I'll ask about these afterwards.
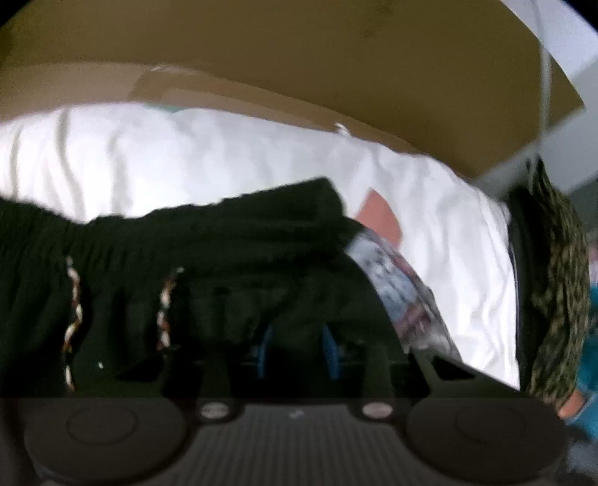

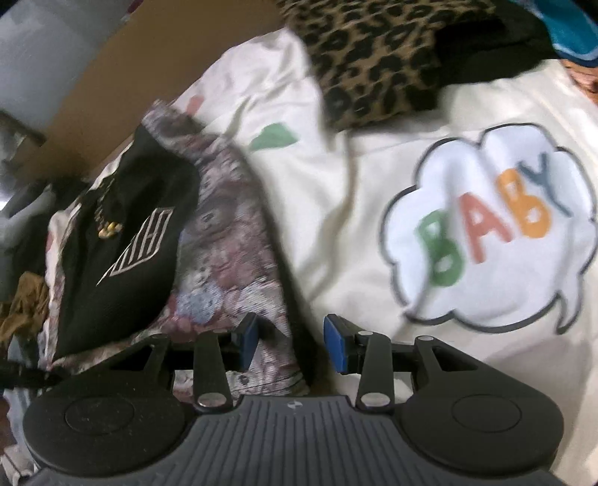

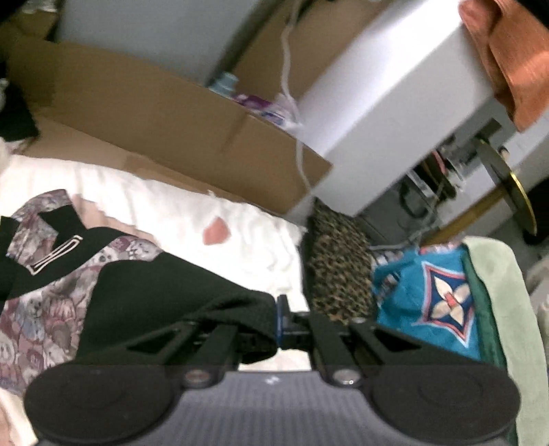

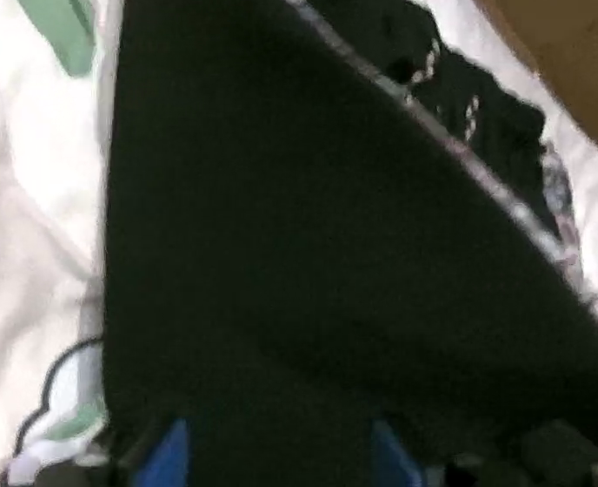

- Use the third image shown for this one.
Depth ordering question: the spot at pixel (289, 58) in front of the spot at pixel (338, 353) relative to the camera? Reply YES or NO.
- NO
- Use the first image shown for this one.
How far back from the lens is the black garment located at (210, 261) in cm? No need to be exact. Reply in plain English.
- The black garment located at (210, 261) sits about 13 centimetres away.
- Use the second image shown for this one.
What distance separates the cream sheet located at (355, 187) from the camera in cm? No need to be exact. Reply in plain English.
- Its depth is about 19 centimetres.
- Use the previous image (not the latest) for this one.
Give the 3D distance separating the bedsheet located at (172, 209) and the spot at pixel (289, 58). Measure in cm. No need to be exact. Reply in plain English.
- It's about 60 centimetres.
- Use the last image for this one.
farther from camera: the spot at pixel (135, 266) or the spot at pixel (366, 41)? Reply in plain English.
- That would be the spot at pixel (366, 41).
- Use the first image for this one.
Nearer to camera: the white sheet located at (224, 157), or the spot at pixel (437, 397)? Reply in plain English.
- The spot at pixel (437, 397) is closer.
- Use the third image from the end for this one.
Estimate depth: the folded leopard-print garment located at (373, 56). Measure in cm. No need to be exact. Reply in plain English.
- It's roughly 17 centimetres from the lens.
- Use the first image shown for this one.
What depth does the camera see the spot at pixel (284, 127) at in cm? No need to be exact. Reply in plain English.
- About 22 centimetres from the camera.
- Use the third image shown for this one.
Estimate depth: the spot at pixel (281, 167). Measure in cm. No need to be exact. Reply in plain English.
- I'd estimate 62 centimetres.
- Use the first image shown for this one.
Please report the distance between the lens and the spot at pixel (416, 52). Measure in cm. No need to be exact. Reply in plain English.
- I'd estimate 17 centimetres.
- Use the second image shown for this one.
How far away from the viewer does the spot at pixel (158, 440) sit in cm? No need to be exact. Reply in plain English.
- That's 4 centimetres.
